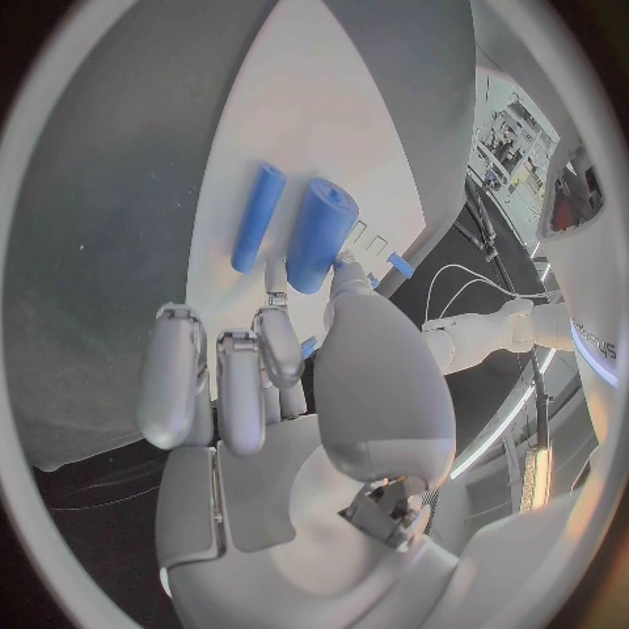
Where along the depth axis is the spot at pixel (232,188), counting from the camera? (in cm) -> The spot at pixel (232,188) has a depth from the camera of 8cm.
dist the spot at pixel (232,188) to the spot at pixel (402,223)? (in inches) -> The actual distance between the spot at pixel (232,188) and the spot at pixel (402,223) is close to 9in.
